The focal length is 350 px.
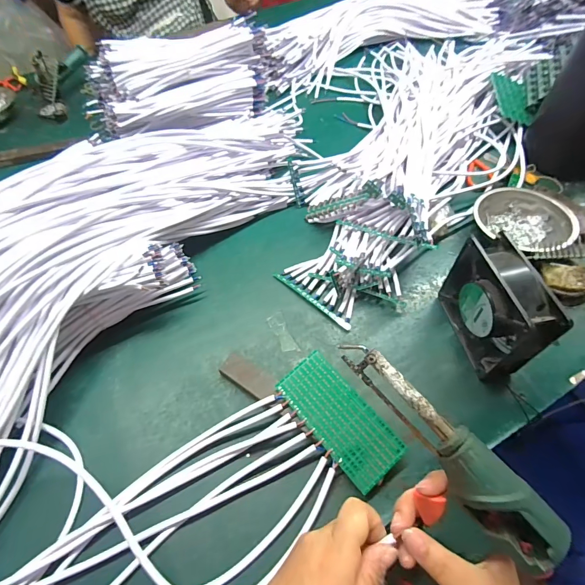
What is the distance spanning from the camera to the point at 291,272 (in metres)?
0.50

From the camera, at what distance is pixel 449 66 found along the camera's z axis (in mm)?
698

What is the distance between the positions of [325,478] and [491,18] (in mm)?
1173

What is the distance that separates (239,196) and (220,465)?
380 mm

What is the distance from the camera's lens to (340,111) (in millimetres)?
747

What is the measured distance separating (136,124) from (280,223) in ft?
1.09

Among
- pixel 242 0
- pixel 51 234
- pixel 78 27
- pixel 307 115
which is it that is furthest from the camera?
pixel 78 27

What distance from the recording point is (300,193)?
571mm

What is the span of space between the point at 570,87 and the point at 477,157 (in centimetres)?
14.9

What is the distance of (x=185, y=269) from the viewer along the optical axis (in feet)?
1.54

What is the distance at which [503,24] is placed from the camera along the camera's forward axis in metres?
0.93

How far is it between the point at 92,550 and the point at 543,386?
50.8cm

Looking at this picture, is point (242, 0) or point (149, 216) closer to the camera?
point (149, 216)

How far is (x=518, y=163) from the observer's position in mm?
611

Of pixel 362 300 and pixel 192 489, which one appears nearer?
pixel 192 489

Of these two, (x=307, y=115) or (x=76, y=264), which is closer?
(x=76, y=264)

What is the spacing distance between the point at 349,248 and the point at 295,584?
35.3cm

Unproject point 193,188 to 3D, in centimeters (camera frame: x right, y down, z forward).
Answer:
(-14.6, -15.4, 50.0)

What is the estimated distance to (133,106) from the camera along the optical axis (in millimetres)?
591

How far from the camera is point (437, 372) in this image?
0.41 meters

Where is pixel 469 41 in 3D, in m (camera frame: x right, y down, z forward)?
(0.470, -0.667, 0.924)

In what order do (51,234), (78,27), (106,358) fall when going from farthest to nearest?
(78,27), (106,358), (51,234)

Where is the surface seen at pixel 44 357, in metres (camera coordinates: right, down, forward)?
(-0.270, 0.071, 0.366)
